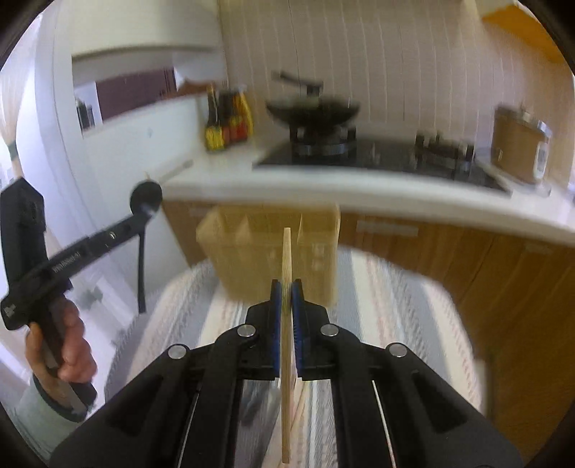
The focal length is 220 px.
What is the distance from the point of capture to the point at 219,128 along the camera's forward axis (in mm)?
752

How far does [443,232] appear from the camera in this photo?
1.352 ft

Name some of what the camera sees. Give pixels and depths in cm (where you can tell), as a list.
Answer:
- pale yellow divided utensil holder [273,248]: 26.0 cm
- white kitchen counter [323,191]: 44.7 cm
- brown cooker [521,144]
- wooden chopstick [286,324]
- black wok [313,108]: 50.8 cm
- striped cloth [377,299]: 32.8 cm

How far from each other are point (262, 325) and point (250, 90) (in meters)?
1.10

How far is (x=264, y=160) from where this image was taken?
0.61m

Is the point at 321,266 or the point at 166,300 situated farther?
the point at 166,300

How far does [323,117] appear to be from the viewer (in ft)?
1.75

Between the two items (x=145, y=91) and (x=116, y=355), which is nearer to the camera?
(x=116, y=355)

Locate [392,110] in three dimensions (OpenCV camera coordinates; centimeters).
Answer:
(44.9, -52.4, 75.5)

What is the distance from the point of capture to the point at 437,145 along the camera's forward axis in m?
0.54

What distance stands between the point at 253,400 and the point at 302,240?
21.9cm

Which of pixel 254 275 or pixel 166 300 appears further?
pixel 166 300

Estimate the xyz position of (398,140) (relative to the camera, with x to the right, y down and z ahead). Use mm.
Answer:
(437, -364, 730)

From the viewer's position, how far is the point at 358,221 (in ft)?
1.54

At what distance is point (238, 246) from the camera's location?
0.885ft

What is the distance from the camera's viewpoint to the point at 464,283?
0.47m

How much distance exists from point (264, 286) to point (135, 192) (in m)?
0.21

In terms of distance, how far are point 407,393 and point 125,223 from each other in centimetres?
22.8
